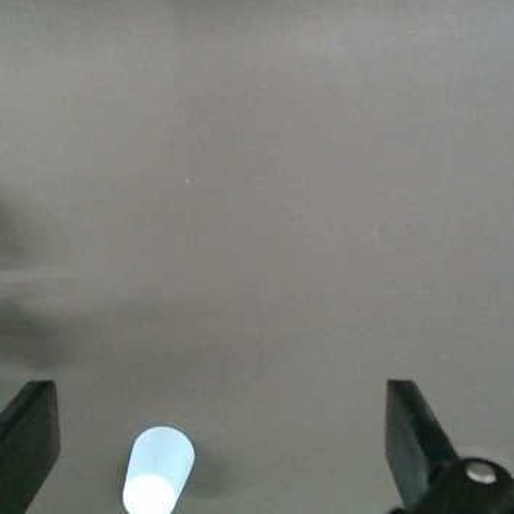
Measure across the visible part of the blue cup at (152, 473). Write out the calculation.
Physical size ≈ 6.6 cm
Endpoints: (128, 465), (184, 484)
Apparent size = √((184 − 128)² + (484 − 465)²) = 59 px
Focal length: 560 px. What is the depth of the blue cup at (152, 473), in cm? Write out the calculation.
Depth = focal length × physical size / apparent size = 560 × 6.6 / 59 = 62.6 cm
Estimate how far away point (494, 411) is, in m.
0.66
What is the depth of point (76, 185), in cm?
63.5
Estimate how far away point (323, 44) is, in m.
0.60
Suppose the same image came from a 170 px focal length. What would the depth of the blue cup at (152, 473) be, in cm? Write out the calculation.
Depth = focal length × physical size / apparent size = 170 × 6.6 / 59 = 19.0 cm
